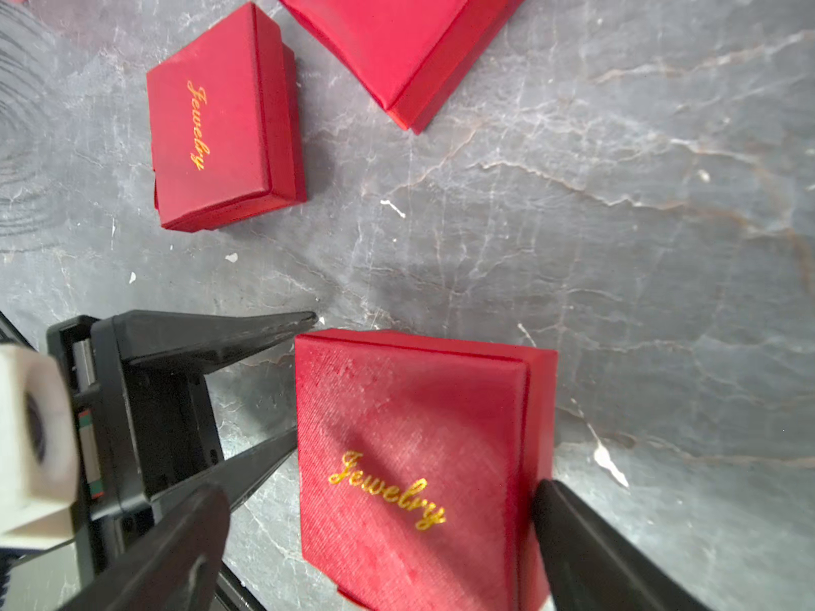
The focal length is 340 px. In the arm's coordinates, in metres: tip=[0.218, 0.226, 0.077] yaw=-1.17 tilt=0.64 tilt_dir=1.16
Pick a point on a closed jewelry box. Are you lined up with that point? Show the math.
Closed jewelry box: pixel (409, 449)
Spot straight below the gripper: (398, 480)
Gap right in the picture ~ 0.004 m
Gap up in the picture ~ 0.010 m
Picture right, in the arm's axes = (cos(yaw), sin(yaw)) = (cos(-1.17), sin(-1.17)) = (0.390, -0.921)
Picture up, in the arm's axes = (-sin(yaw), cos(yaw)) = (0.921, 0.390)
Move = gap right * picture right + gap up * picture up = 0.004 * (0.390, -0.921) + 0.010 * (0.921, 0.390) = (0.011, 0.000) m
Target = tip + move = (0.218, 0.226) + (0.011, 0.000) = (0.229, 0.226) m
Length of the move = sqrt(0.011**2 + 0.000**2) = 0.011 m
Lined up (within 0.02 m)? 0.011 < 0.02, so yes
